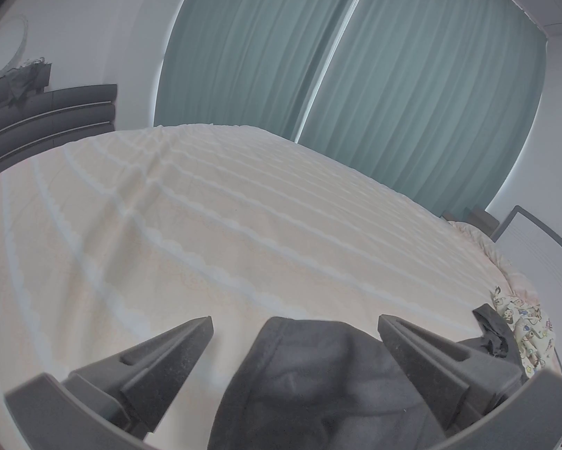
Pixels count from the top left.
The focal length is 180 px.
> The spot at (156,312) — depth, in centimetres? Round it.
11
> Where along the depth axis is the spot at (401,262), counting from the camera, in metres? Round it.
0.30
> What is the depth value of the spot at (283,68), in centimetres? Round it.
109
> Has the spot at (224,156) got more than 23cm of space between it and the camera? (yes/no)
yes
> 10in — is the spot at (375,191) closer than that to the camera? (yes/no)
no
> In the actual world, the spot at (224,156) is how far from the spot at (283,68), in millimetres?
1198
